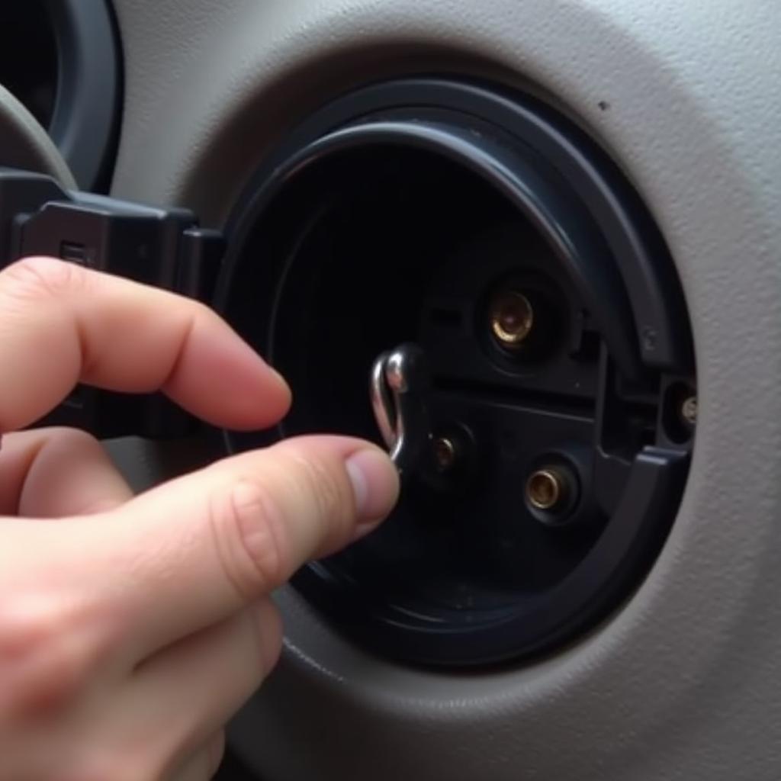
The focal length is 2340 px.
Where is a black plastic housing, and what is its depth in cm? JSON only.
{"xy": [431, 279], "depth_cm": 53.3}
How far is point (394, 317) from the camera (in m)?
0.534
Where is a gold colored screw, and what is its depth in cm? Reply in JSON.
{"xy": [511, 319], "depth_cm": 51.3}
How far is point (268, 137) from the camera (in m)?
0.520
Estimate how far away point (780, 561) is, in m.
0.432
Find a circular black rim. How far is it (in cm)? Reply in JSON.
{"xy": [576, 242], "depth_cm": 45.5}
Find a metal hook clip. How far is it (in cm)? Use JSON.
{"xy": [401, 403], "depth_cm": 49.4}
